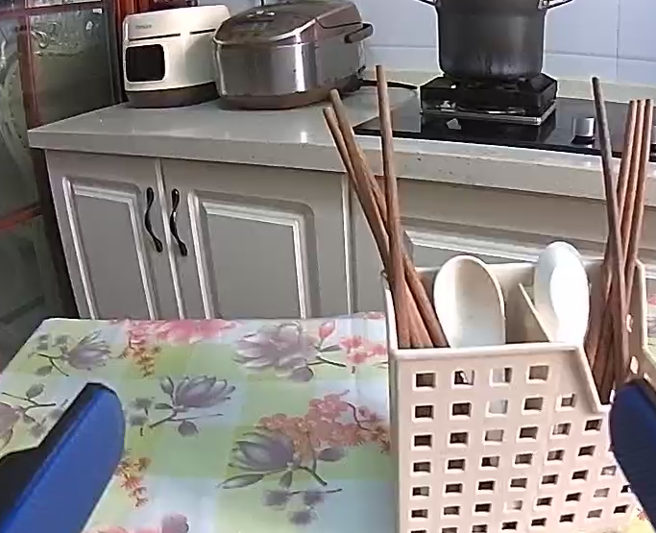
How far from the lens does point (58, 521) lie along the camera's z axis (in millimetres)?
87

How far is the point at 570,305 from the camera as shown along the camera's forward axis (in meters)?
0.299

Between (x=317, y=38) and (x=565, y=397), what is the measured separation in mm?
995

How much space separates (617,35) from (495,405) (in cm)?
113.3

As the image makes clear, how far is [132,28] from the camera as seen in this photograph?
122.7 centimetres

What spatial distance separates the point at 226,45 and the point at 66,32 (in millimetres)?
618

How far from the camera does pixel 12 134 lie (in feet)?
4.371

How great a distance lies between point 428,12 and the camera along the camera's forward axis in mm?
1270

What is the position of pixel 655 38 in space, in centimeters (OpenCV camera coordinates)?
(69.2, -47.6, 105.1)

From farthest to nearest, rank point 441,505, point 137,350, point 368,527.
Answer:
point 137,350, point 368,527, point 441,505

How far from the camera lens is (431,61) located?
51.86 inches

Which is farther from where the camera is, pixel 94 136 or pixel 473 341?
pixel 94 136

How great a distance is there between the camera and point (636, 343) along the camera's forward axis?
0.303 metres

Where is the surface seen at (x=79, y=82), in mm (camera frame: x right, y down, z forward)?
(-703, -501, 1499)

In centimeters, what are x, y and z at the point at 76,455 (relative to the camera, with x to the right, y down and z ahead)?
(-4.5, 3.4, 9.7)

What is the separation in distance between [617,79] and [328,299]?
2.575 feet

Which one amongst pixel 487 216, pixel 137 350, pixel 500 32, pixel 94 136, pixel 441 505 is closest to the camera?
pixel 441 505

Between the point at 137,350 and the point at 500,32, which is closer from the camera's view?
the point at 137,350

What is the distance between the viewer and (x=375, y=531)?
33.5 cm

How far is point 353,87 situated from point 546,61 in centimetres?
43.4

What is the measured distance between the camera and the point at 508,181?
2.425ft

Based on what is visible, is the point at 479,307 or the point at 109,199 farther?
the point at 109,199

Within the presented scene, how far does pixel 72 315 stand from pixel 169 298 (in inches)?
23.99
